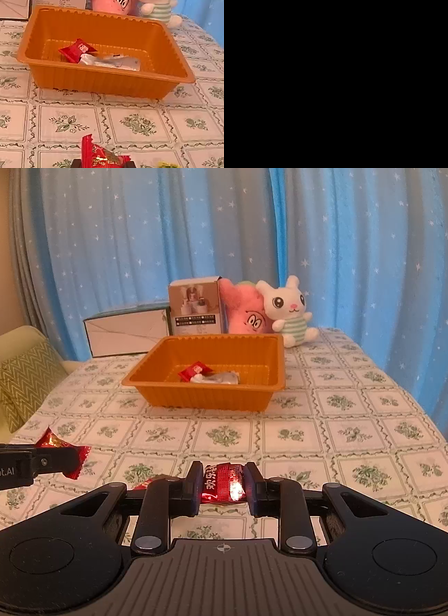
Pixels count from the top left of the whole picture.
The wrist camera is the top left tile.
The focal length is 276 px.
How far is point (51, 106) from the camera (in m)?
0.403
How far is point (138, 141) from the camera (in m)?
0.378
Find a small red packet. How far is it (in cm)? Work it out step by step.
Pixel: (77, 50)
Edge pixels: (65, 58), (87, 44)
Apparent span = sqrt((87 - 65)**2 + (58 - 44)**2) = 26 px
Real span ~ 5.0 cm
Distance = focal length * real span / apparent span = 276 * 5.0 / 26 = 53.1 cm
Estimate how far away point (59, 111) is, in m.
0.397
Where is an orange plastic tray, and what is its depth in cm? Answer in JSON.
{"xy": [170, 50], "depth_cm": 49.6}
